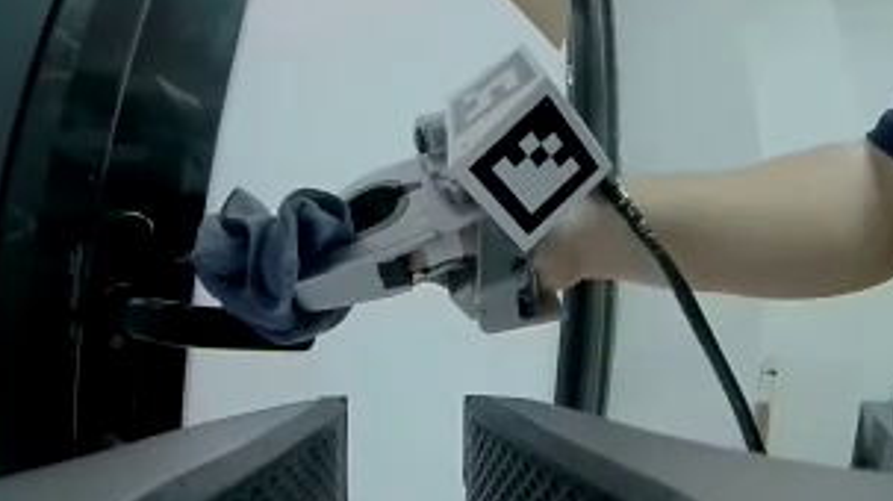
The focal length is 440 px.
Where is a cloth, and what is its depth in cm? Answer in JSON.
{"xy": [251, 257], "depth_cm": 22.1}
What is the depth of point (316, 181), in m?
0.369
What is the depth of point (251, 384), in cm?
31.6
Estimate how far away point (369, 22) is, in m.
0.419
